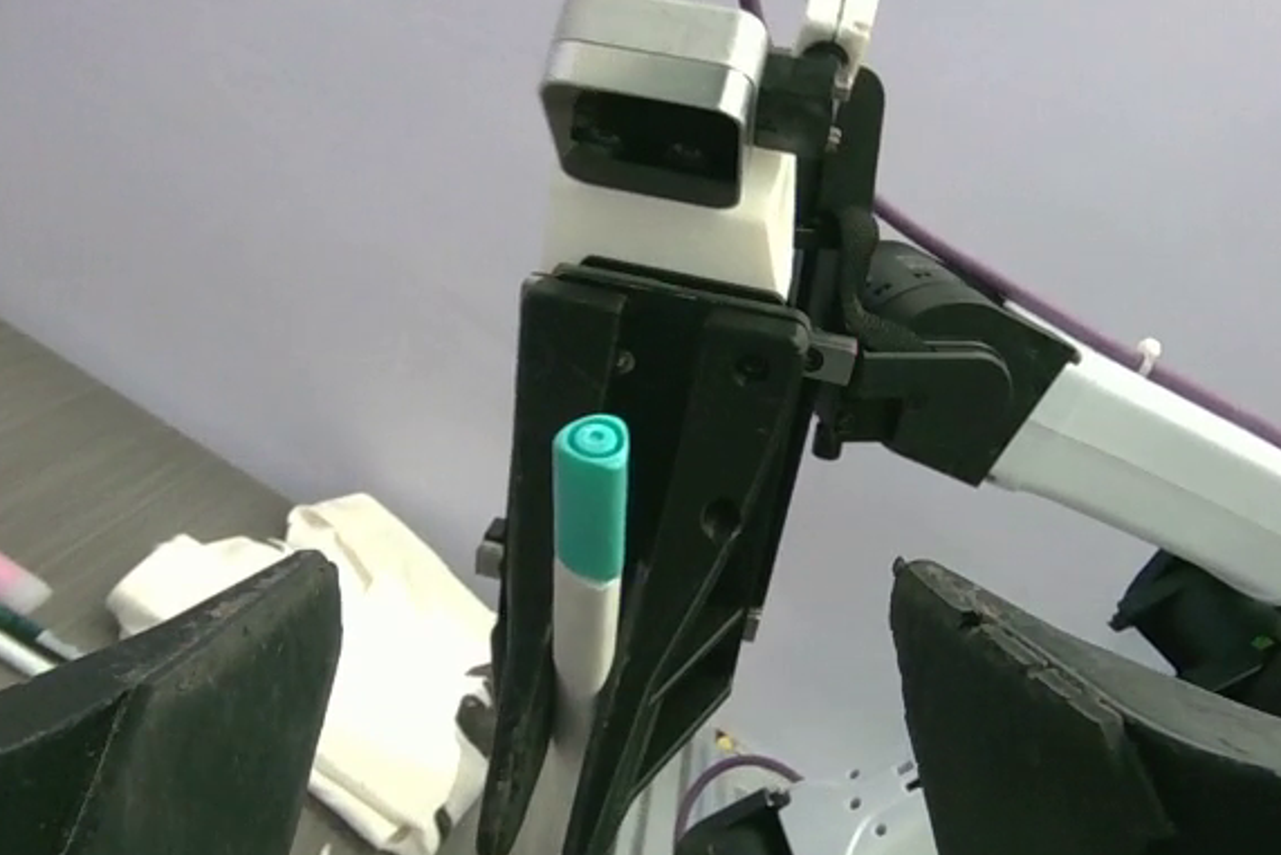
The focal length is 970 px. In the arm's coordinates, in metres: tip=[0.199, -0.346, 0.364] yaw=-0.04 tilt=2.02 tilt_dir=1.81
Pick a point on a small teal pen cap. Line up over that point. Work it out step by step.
Small teal pen cap: at (593, 440)
Going straight down, the gripper lands: below the image
Gap right in the image ≈ -0.011 m
Gap up in the image ≈ 0.017 m
Image right, in the arm's axes = (cos(yaw), sin(yaw)) = (cos(-0.04), sin(-0.04)) = (0.999, -0.040)
Image up, in the arm's axes = (-sin(yaw), cos(yaw)) = (0.040, 0.999)
Move = gap right × image right + gap up × image up = -0.011 × (0.999, -0.040) + 0.017 × (0.040, 0.999) = (-0.010, 0.017) m
Goal = tip + move = (0.199, -0.346) + (-0.010, 0.017) = (0.189, -0.329) m
Distance to move = √((-0.010)² + 0.017²) = 0.01972 m
Lined up already (within 0.02 m)? 0.01972 < 0.02, so yes
